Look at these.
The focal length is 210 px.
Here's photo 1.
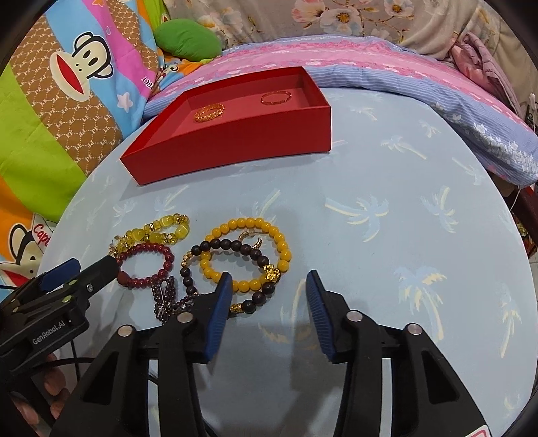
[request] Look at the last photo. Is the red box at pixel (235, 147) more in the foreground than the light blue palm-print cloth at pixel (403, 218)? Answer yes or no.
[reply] no
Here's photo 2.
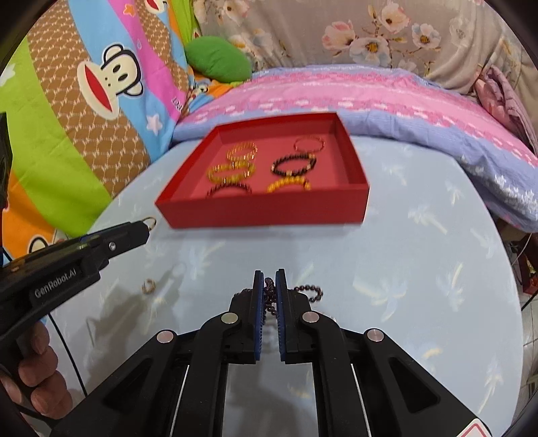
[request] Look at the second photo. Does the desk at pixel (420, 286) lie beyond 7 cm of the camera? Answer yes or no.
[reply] yes
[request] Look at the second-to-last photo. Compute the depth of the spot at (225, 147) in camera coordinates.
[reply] 19.4 cm
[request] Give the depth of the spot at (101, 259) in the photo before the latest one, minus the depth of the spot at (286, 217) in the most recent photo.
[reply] -9.9 cm
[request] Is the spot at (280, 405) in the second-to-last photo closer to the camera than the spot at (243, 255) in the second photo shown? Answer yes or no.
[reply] yes
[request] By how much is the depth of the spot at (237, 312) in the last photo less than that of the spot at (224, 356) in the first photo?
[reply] 2.8 cm
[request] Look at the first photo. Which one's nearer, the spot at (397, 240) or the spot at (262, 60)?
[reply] the spot at (397, 240)
